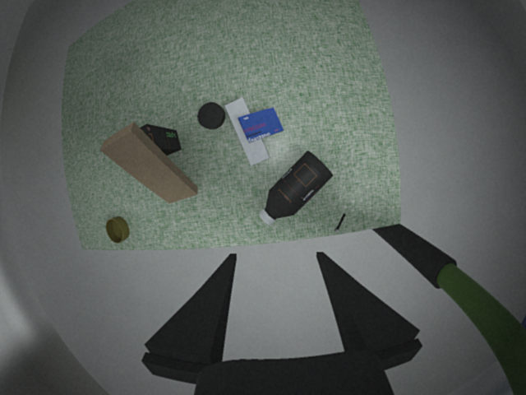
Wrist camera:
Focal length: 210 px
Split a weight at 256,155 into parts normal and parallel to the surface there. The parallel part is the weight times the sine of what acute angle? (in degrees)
About 0°.
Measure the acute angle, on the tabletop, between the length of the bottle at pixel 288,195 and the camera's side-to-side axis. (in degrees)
About 47°.
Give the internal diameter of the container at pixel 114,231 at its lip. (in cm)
About 6 cm.
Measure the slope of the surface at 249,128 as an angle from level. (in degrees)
About 29°.
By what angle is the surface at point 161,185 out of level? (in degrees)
About 52°.
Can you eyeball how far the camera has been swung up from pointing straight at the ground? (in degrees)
About 12°.
